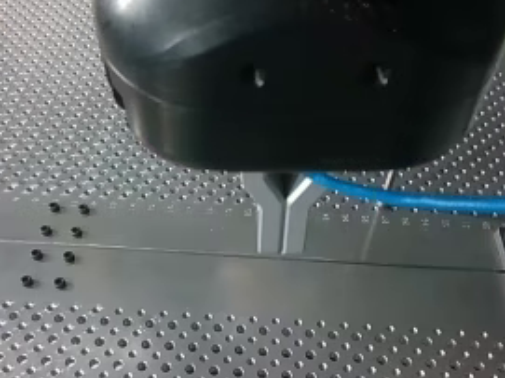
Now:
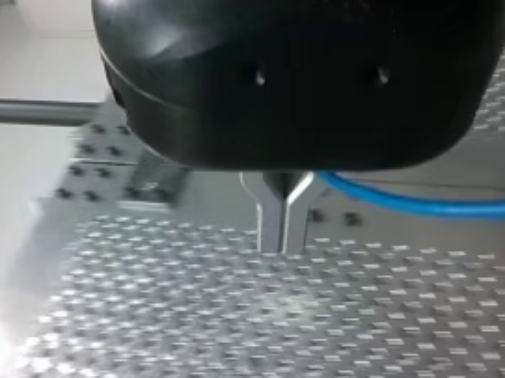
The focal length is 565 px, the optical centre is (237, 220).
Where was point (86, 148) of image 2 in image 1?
out of view
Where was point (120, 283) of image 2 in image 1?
out of view
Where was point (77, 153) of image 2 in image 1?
out of view
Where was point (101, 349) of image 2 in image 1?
out of view
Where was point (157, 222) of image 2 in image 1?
out of view
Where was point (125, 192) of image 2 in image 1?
out of view
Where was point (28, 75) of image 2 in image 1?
out of view
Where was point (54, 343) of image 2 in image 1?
out of view
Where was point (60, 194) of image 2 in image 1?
out of view
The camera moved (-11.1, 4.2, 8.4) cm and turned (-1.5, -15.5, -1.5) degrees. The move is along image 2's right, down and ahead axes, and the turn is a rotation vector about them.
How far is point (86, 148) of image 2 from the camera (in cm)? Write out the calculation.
Match in image 1: out of view, so can't triangulate
Estimated depth ~ 57.5 cm
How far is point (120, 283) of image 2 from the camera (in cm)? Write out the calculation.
Match in image 1: out of view, so can't triangulate
Estimated depth ~ 46.2 cm
